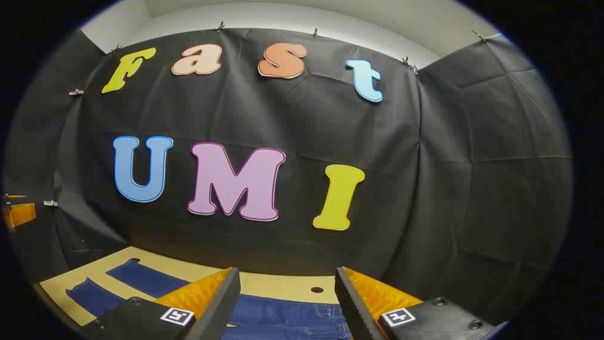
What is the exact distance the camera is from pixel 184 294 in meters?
0.074

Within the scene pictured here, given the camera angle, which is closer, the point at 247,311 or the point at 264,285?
the point at 247,311

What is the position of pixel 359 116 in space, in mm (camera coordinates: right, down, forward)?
(242, -257, 763)

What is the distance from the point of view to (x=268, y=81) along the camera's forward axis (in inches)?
27.05

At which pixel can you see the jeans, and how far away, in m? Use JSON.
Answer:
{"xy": [286, 327], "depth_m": 0.359}

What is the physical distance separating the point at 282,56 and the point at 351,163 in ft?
1.984

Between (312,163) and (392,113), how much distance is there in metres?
0.478

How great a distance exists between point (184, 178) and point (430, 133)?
1114mm

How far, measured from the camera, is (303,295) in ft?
1.947

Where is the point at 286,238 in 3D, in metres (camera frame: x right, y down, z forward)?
(-0.060, 0.309, 0.724)

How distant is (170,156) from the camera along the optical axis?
63.1 cm

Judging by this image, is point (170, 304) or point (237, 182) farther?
point (237, 182)

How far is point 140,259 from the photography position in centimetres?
53.4

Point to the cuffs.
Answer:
(100, 295)

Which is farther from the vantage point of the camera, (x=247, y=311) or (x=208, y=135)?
(x=208, y=135)

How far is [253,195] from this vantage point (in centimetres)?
68.6

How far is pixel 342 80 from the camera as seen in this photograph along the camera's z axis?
2.460ft

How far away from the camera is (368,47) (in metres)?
0.796

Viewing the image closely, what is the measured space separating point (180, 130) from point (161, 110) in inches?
6.25
